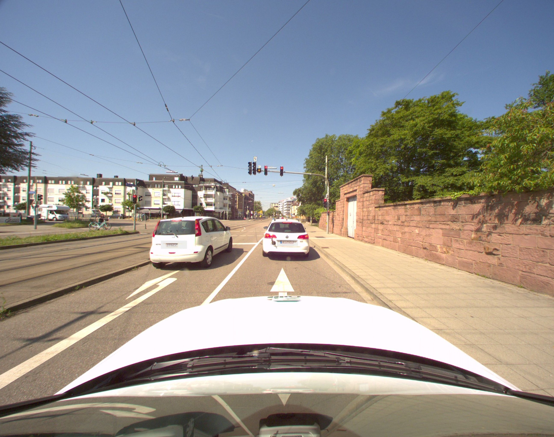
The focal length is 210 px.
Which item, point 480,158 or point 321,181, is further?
point 321,181

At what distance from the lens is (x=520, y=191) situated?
3.97 metres

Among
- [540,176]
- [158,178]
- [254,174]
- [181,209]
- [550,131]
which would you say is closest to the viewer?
[540,176]

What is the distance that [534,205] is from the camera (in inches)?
151

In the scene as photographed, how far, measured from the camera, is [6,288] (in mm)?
4212

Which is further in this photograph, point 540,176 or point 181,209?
point 181,209

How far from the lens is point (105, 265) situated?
619 cm

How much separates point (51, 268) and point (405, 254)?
1115 cm

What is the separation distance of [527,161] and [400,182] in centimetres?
1403

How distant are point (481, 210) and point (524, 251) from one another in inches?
46.8

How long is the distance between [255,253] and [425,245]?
6.04 metres

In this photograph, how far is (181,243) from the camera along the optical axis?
234 inches

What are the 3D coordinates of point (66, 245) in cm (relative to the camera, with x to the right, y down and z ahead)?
(-1011, 132, 976)

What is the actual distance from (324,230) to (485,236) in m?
17.7

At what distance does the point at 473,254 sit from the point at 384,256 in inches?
98.3

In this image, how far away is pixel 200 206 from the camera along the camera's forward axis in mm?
70825

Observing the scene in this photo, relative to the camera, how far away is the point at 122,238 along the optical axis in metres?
13.0

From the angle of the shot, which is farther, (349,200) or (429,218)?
(349,200)

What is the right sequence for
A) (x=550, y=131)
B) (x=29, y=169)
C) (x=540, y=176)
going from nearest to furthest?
(x=540, y=176), (x=550, y=131), (x=29, y=169)

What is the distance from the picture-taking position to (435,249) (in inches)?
249

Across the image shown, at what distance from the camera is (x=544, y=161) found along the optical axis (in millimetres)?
3720

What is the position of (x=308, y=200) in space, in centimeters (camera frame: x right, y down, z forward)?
(473, -291, 3563)

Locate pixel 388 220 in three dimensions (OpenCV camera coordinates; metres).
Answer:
(4.75, 0.16, 9.11)
